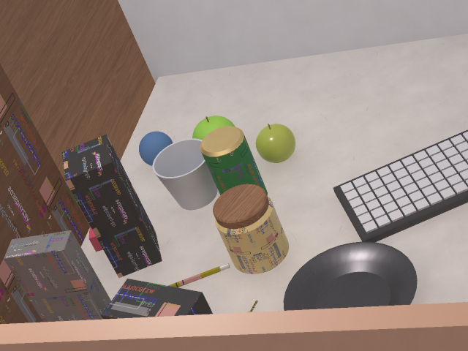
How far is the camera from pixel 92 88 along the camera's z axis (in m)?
3.72

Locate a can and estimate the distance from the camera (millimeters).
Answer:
[229,159], 1531 millimeters

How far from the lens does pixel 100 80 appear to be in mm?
3740

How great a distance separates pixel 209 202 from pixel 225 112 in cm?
22.7

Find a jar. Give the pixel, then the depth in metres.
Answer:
(250, 229), 1.438 metres

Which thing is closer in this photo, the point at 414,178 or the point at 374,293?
the point at 374,293

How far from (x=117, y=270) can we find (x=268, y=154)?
28.5 cm

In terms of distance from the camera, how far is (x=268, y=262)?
1.48 metres

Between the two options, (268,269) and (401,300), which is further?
(268,269)

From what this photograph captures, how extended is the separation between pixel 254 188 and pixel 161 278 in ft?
0.66

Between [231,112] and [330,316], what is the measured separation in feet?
3.64

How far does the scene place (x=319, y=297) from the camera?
1.42 m

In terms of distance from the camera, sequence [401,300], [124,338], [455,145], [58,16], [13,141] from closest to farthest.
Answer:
1. [124,338]
2. [401,300]
3. [455,145]
4. [13,141]
5. [58,16]

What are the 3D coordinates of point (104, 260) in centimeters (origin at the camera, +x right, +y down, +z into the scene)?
(-19.3, 12.7, 162.4)

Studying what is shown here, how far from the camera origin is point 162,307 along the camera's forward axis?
1.39m

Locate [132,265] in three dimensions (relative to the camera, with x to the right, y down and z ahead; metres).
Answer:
(-0.146, 0.129, 1.572)

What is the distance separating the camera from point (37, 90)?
383.1cm

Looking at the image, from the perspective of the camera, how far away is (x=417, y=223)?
4.800ft

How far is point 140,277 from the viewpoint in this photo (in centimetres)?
156.8
